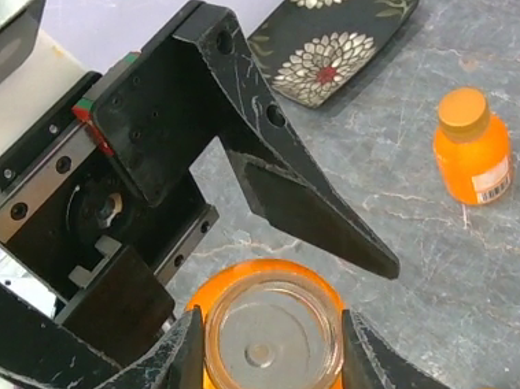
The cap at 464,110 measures 1.5 inches across.
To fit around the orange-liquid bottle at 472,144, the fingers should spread 2.4 inches.
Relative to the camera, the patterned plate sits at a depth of 27.3 inches.
